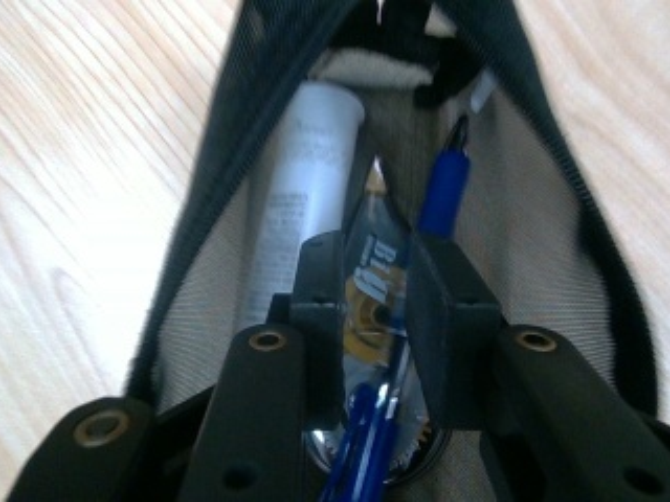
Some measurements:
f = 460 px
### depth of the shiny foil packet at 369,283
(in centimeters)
12.6

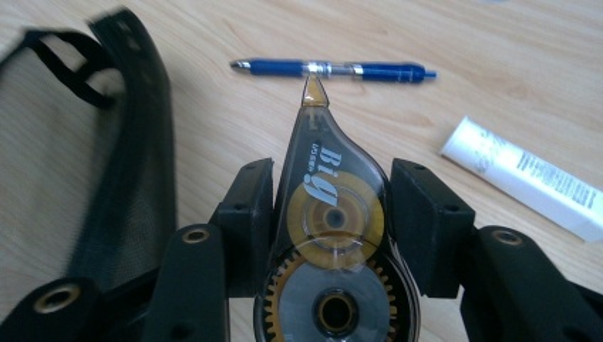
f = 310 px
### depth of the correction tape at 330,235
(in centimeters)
8.7

